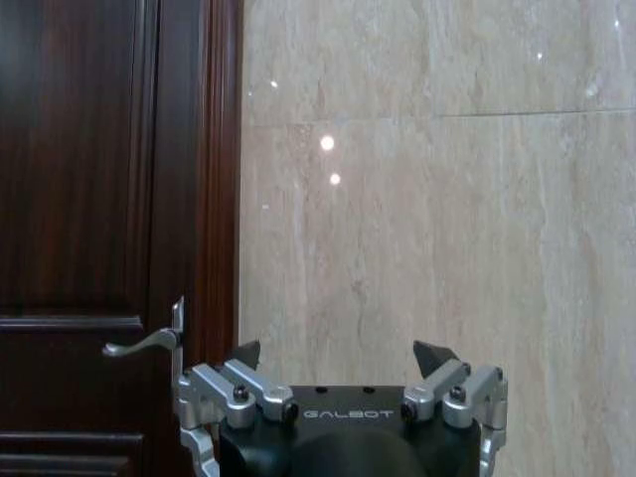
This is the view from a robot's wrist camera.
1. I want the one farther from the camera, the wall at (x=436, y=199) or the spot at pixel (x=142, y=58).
The spot at pixel (x=142, y=58).
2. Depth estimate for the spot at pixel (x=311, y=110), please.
42.4 centimetres.
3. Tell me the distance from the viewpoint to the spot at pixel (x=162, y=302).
52.1 centimetres.
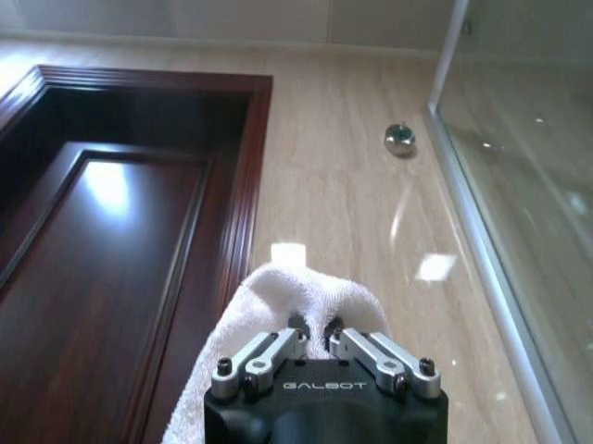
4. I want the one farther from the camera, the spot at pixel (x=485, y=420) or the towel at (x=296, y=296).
The spot at pixel (x=485, y=420).
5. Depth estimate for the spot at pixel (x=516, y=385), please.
54.7 centimetres.
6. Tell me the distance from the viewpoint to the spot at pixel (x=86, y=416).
58.7 centimetres.
